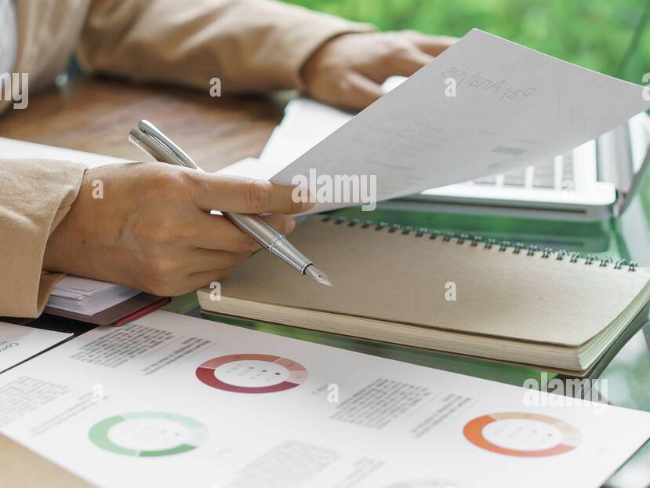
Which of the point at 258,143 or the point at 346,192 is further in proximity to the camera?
the point at 258,143

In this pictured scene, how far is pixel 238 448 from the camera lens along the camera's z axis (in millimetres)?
563

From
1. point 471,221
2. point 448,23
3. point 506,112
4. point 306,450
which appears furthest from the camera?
point 448,23

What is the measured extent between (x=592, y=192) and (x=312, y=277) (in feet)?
1.13

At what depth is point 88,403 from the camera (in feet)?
2.00

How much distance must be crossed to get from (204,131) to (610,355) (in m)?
0.60

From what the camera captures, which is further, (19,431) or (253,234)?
(253,234)

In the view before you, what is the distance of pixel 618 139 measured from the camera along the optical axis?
43.1 inches

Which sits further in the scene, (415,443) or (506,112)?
(506,112)

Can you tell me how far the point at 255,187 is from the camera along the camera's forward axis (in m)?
0.72

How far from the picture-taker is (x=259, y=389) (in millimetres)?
632

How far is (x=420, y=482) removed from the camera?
0.53m

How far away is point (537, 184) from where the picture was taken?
3.26 feet

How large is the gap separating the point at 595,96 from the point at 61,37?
2.44 ft

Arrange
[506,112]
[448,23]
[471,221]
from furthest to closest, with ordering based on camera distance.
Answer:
[448,23], [471,221], [506,112]

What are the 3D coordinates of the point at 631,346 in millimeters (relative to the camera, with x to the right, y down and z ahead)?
(202, 67, 711)

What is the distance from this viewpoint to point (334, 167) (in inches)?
27.5

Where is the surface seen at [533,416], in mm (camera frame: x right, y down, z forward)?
(116, 96, 600)

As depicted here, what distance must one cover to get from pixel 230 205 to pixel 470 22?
2.99m

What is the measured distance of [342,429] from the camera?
585mm

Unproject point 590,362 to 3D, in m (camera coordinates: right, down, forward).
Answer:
(0.16, 0.07, 0.67)

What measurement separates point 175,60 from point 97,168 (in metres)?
0.57

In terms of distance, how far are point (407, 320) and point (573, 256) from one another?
18 centimetres
